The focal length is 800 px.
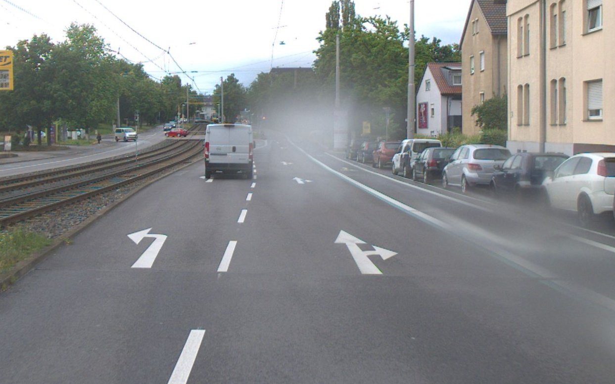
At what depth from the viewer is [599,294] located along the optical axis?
8.87 m

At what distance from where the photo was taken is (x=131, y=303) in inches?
302

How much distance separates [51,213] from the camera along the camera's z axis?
1749 cm

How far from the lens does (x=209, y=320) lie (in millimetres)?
7069

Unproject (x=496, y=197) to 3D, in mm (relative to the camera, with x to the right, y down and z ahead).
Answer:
(5580, 158, 23992)

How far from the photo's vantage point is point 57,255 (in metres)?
10.7

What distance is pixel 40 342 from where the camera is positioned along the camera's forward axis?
6.15 metres

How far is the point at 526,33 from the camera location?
3879 cm

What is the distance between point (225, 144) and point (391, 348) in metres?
26.7

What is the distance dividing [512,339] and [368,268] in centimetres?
365

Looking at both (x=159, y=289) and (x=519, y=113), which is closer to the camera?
(x=159, y=289)

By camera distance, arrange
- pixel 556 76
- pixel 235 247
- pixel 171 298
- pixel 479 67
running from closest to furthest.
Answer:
pixel 171 298 → pixel 235 247 → pixel 556 76 → pixel 479 67

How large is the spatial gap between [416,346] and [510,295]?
2631mm

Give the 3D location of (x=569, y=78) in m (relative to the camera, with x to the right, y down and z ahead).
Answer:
(10.80, -4.49, 33.55)

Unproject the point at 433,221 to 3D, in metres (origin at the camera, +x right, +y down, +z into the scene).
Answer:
(2.59, 0.57, 16.77)

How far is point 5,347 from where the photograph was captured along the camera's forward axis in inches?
236

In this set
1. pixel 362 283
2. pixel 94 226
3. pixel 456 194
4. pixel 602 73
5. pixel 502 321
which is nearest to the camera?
pixel 502 321

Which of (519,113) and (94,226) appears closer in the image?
(94,226)

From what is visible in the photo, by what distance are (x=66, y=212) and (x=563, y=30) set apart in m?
24.5

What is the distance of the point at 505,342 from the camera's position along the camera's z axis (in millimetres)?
6621

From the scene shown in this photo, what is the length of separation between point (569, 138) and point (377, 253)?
24.4 metres

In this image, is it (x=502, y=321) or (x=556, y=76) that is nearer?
(x=502, y=321)

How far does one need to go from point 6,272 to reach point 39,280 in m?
0.40
